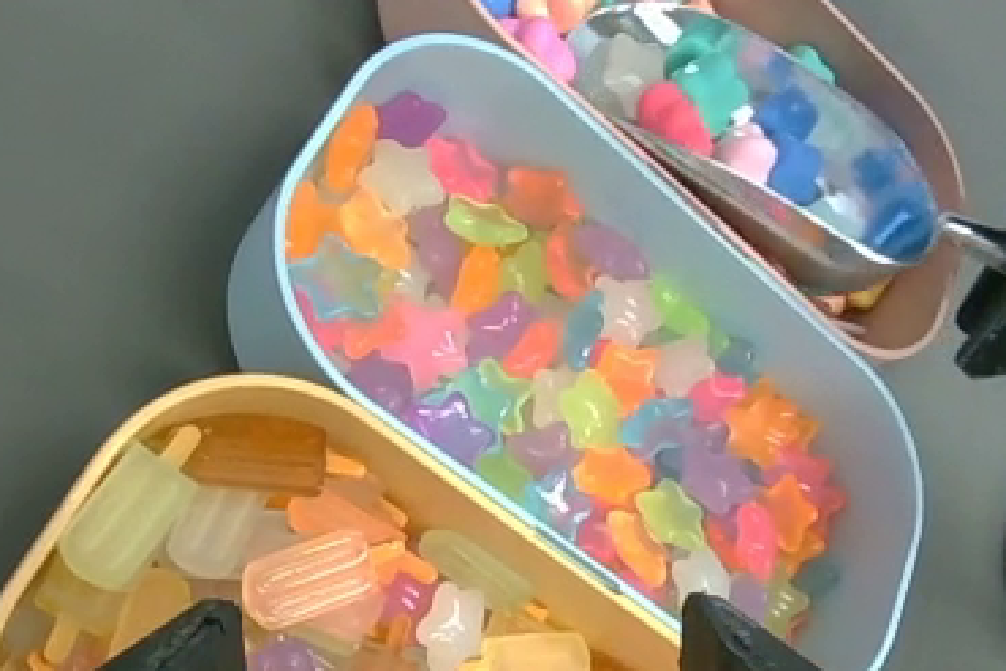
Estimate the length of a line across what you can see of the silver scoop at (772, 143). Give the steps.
Physical size ~ 11.3 cm
Endpoints: (617, 6), (911, 265)
Size in pixels = sqrt((911 - 617)**2 + (265 - 6)**2) = 392 px
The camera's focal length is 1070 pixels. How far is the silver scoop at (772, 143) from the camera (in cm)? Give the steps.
Depth = focal length * physical size / size in pixels = 1070 * 11.3 / 392 = 30.8 cm
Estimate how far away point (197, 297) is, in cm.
24.4
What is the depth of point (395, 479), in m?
0.23
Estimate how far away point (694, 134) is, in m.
0.29
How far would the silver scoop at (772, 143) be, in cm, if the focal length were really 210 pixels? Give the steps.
Depth = focal length * physical size / size in pixels = 210 * 11.3 / 392 = 6.1 cm
